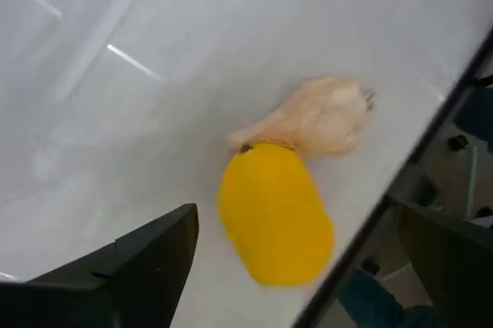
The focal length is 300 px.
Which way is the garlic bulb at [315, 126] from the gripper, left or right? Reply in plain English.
To line up with the garlic bulb at [315, 126], the gripper must shift right.
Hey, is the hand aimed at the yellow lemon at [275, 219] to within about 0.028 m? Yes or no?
Yes
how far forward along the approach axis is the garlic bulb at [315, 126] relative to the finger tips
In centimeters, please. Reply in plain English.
For the fingertips to be even with the garlic bulb at [315, 126], the arm must advance 3.9 cm.
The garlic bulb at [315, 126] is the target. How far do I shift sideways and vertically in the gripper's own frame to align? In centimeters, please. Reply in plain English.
To line the gripper up with the garlic bulb at [315, 126] in its own frame, it should move 1.2 cm to the right and 2.6 cm up.
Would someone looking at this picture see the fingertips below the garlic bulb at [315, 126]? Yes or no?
Yes.
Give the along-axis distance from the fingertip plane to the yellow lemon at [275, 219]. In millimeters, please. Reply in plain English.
Measured along the approach axis, the fingertips are short of the yellow lemon at [275, 219] by 21 mm.
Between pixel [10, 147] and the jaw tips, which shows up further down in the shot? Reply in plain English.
The jaw tips are further down in the shot.
